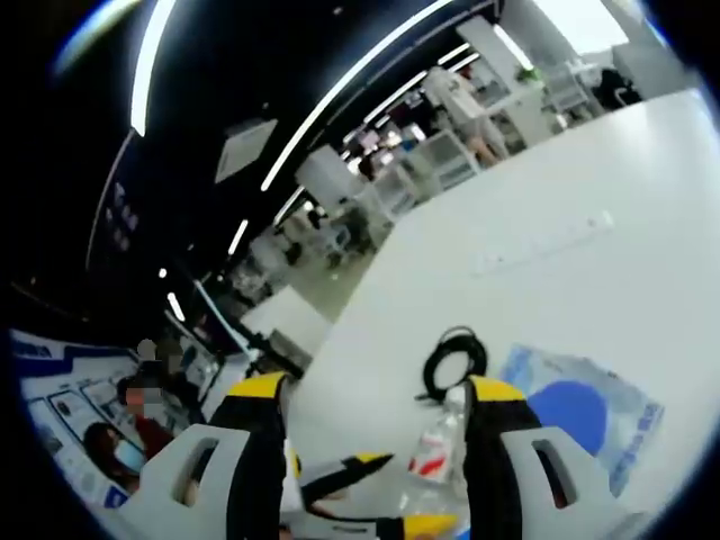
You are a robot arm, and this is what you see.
[request] For this photo, is the surface at column 291, row 344 or the surface at column 299, row 242 closer to the camera?
a: the surface at column 299, row 242
b: the surface at column 291, row 344
[reply] b
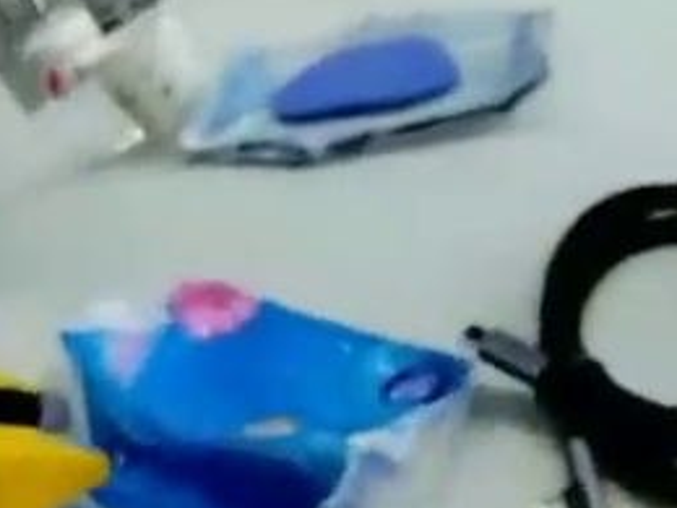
[request] For this photo, is the surface at column 160, row 79 or the surface at column 14, row 123 closer to the camera?
a: the surface at column 160, row 79
b: the surface at column 14, row 123
[reply] a
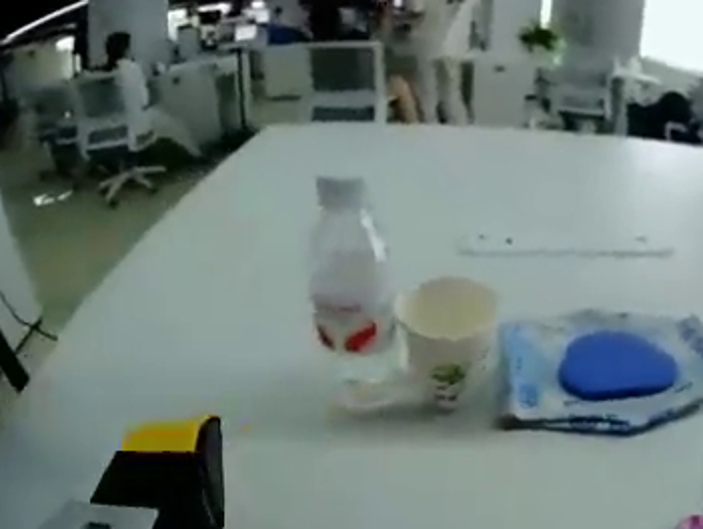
[request] For this photo, is the surface at column 637, row 197 or the surface at column 181, row 157 closer to the camera?
a: the surface at column 181, row 157
b: the surface at column 637, row 197
[reply] b
